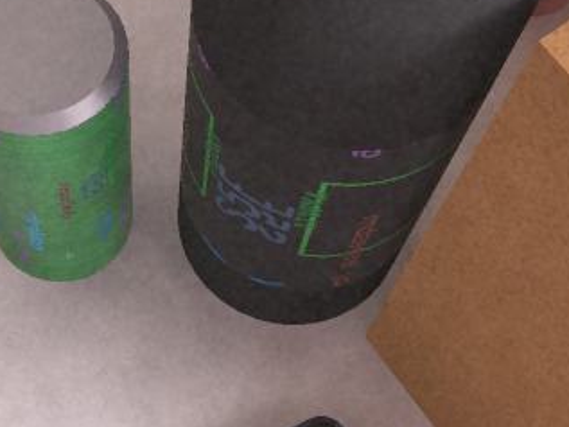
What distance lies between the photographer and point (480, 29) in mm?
260

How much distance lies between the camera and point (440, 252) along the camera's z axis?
35.1 cm

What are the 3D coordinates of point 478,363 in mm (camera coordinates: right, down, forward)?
(60, 46, 374)

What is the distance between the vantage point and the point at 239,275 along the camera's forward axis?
1.367 ft

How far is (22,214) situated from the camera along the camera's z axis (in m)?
0.384

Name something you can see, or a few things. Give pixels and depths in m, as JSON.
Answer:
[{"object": "can", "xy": [45, 121], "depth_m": 0.326}]

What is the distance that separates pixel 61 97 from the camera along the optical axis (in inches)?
12.91

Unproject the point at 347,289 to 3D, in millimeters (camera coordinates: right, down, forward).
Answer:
(22, 27, 422)

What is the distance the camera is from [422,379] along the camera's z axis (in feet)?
1.392

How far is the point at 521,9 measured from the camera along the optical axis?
0.265 metres

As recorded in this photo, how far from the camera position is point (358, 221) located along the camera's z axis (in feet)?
1.168
